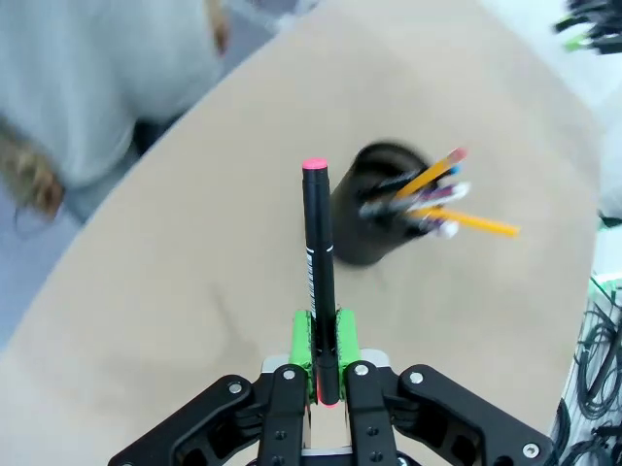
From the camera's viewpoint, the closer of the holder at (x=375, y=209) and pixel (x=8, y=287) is the holder at (x=375, y=209).
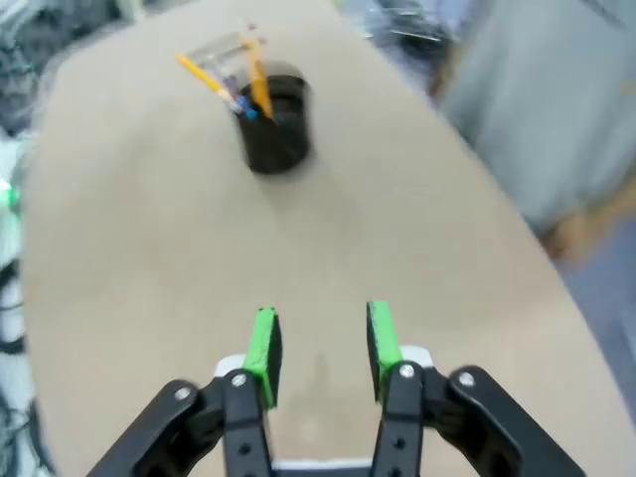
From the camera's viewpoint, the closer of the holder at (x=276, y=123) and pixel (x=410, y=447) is pixel (x=410, y=447).
